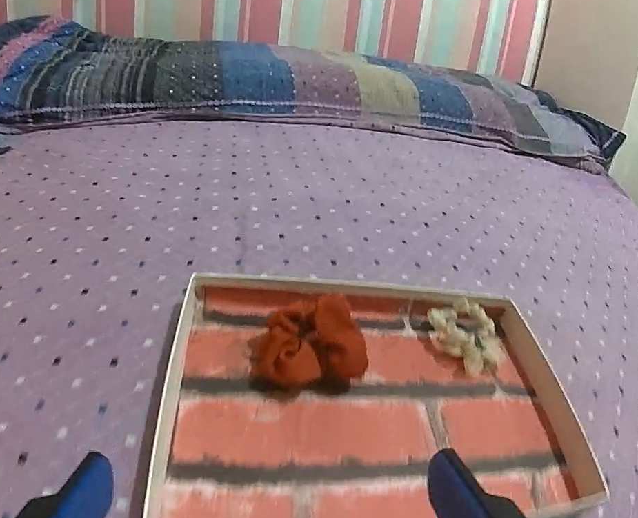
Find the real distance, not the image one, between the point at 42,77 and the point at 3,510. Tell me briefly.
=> Best guess: 106.0 cm.
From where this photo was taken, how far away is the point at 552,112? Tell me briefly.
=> The point at 552,112 sits about 139.8 cm away.
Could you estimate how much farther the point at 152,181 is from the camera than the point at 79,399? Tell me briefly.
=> 34.4 cm behind.
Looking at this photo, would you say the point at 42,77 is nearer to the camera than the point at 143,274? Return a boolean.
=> False
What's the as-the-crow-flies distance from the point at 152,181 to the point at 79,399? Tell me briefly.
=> It comes to 42.0 cm.
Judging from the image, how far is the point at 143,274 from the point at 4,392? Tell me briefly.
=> Roughly 19.8 cm in a straight line.
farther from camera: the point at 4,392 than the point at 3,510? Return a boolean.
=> True
